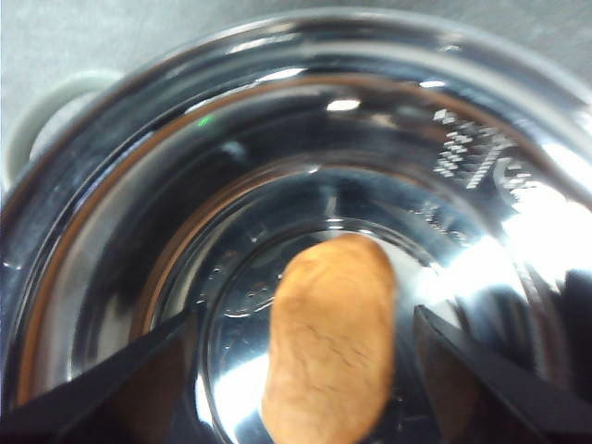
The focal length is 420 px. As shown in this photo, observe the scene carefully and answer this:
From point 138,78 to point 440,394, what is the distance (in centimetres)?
13.9

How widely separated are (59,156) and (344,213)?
0.426ft

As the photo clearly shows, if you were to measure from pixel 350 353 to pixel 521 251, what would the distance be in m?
0.081

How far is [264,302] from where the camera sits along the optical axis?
8.92 inches

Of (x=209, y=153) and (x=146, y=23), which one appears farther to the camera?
(x=146, y=23)

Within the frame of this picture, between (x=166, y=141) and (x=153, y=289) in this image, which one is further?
(x=153, y=289)

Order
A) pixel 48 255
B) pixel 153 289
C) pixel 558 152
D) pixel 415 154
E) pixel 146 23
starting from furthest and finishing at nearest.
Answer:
1. pixel 146 23
2. pixel 153 289
3. pixel 415 154
4. pixel 48 255
5. pixel 558 152

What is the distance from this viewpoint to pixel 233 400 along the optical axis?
0.697 feet

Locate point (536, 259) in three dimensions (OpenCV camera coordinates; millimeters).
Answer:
(88, 15, 160)

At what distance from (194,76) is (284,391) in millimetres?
119

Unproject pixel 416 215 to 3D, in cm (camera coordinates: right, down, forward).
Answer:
(5.4, -0.3, 20.2)

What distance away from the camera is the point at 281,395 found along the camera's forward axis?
0.488 ft

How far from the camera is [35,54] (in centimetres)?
34.0

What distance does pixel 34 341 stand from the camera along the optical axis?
15.5 cm

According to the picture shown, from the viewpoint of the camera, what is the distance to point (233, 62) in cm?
15.5

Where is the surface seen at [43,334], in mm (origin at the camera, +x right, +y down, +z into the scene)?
(-98, 43, 159)

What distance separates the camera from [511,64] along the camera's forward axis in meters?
0.122

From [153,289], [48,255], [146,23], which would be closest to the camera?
[48,255]

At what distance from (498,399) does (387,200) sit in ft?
0.440

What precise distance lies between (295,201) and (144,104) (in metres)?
0.090

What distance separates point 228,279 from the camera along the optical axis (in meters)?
0.227

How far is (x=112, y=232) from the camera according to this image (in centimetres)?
17.9
